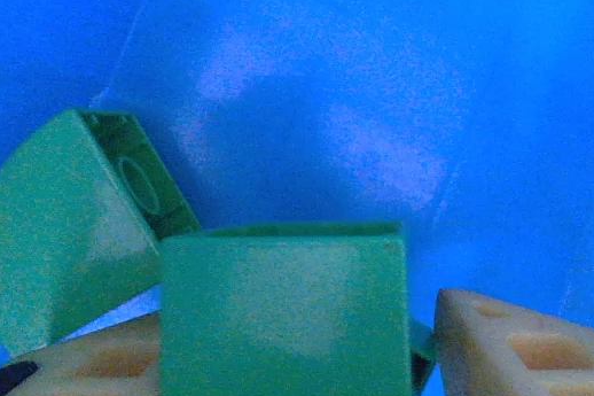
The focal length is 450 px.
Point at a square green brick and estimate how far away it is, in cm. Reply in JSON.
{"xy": [283, 321], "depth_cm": 5.4}
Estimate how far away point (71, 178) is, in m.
0.08
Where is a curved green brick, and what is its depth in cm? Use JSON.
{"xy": [60, 235], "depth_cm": 8.1}
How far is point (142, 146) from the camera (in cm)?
9.5
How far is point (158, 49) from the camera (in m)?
0.10
